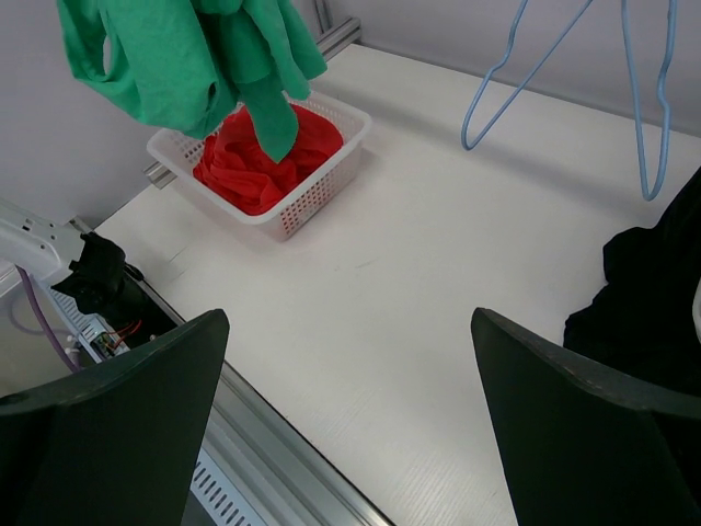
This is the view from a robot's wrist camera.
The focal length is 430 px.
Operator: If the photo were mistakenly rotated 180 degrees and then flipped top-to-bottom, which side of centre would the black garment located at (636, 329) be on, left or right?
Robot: left
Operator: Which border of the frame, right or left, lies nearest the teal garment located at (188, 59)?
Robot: left
